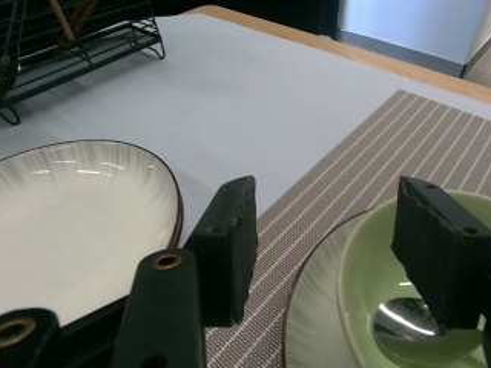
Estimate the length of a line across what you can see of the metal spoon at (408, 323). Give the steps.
True size ≈ 2.3 cm
Edges: (408, 298), (408, 339)
Size in pixels = 339 − 298 = 41 px
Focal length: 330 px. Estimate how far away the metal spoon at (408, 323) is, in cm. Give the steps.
Depth = focal length × true size ÷ size in pixels = 330 × 2.3 ÷ 41 = 18.5 cm
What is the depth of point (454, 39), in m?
1.593
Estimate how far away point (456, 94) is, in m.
0.389
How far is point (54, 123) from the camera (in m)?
0.353
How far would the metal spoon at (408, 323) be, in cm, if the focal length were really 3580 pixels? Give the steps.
Depth = focal length × true size ÷ size in pixels = 3580 × 2.3 ÷ 41 = 200.8 cm
